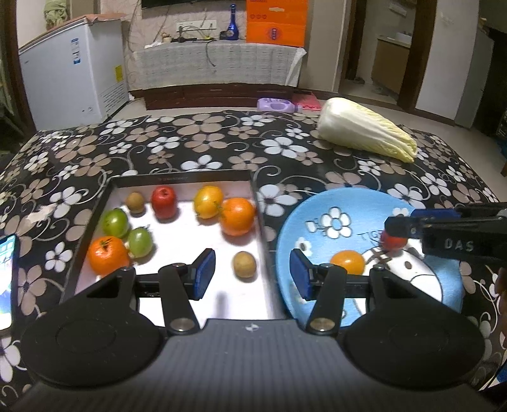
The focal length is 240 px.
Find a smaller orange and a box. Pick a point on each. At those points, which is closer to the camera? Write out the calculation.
Smaller orange: pixel (238, 212), depth: about 22.7 cm
Box: pixel (273, 22), depth: about 127.3 cm
Depths: 22.7 < 127.3
Closer: smaller orange
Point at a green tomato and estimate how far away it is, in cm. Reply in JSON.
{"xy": [115, 222], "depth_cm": 21.9}
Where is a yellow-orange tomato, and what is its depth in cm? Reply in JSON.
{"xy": [351, 260], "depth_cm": 19.3}
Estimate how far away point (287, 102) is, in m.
1.612
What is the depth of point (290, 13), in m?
1.210
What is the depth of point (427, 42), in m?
1.541
